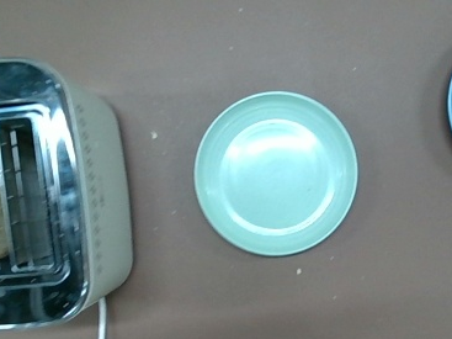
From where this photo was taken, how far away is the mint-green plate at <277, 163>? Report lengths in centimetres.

60.0 cm or so.

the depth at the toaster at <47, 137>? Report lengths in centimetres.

I'd say 43.0 cm.

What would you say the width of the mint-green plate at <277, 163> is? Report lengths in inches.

Something like 7.8 in.

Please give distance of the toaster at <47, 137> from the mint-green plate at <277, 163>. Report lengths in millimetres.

The distance is about 279 mm.

